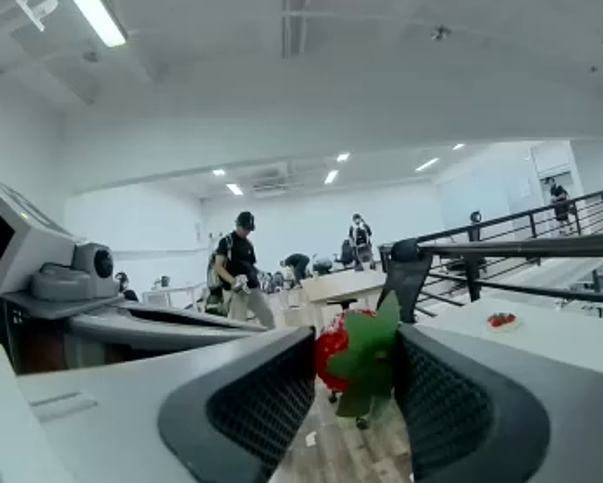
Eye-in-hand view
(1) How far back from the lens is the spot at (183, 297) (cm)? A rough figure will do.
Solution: Around 594 centimeters
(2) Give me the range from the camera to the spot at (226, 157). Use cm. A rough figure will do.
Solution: Around 276 centimeters
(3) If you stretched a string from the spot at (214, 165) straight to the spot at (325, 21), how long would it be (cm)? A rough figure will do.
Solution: Around 205 centimeters
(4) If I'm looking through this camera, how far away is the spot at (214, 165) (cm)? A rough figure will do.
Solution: Around 277 centimeters
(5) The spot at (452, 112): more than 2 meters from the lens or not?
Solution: Yes
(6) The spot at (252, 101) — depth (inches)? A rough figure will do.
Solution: Around 107 inches
